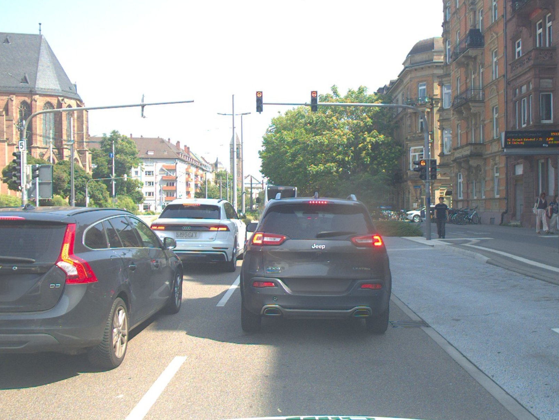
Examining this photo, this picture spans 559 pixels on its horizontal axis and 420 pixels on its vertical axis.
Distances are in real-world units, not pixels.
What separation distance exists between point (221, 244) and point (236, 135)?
109 feet

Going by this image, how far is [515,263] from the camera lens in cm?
1296

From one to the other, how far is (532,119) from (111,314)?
2740cm

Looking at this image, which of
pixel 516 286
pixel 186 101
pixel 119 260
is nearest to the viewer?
pixel 119 260

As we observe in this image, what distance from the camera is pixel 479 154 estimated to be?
38625 millimetres

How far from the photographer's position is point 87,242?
5.09 meters

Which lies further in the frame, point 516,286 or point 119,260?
point 516,286

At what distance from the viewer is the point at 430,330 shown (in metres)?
6.87

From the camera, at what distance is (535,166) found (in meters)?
30.3

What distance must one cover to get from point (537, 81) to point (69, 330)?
92.2 feet

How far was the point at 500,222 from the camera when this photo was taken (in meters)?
34.8

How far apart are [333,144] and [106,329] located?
61818 millimetres

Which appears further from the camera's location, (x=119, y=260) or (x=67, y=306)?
(x=119, y=260)

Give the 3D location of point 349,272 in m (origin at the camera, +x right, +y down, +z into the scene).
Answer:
(0.78, 0.66, 6.30)

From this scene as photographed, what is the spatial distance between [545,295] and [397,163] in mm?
63431

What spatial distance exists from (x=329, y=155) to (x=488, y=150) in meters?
28.4

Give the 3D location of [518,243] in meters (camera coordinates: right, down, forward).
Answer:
(8.02, 1.08, 18.69)

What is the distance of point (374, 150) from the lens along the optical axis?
241 ft

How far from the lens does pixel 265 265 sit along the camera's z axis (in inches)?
250

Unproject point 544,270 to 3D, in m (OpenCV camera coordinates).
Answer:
(5.60, 1.22, 11.75)

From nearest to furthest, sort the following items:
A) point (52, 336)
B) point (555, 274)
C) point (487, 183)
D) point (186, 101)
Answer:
point (52, 336) → point (555, 274) → point (186, 101) → point (487, 183)

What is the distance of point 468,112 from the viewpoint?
132 feet
